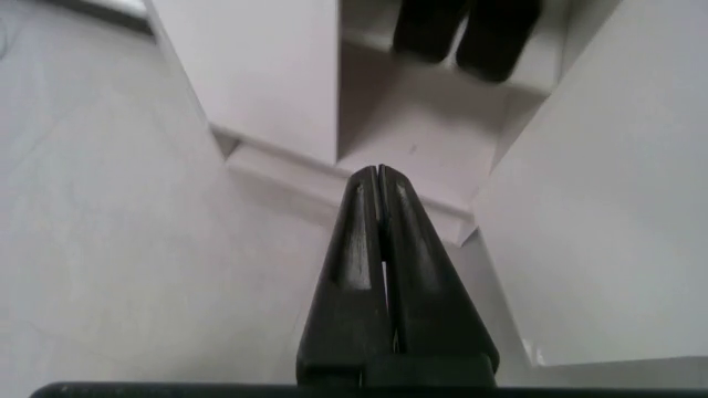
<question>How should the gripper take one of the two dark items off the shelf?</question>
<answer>Grip just one of them gently and draw it straight out without bumping the other.</answer>
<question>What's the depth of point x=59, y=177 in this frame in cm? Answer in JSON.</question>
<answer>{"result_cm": 84.8}</answer>
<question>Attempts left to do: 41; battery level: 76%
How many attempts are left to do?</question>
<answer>41 attempts</answer>
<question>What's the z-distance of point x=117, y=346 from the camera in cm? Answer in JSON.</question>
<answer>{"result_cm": 71.7}</answer>
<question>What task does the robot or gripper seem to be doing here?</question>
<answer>Opening or closing a cabinet</answer>
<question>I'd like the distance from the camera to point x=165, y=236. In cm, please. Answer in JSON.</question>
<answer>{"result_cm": 77.8}</answer>
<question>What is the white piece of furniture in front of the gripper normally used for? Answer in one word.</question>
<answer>Storage</answer>
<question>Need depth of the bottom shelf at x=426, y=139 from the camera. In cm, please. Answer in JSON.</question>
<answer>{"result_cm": 72.4}</answer>
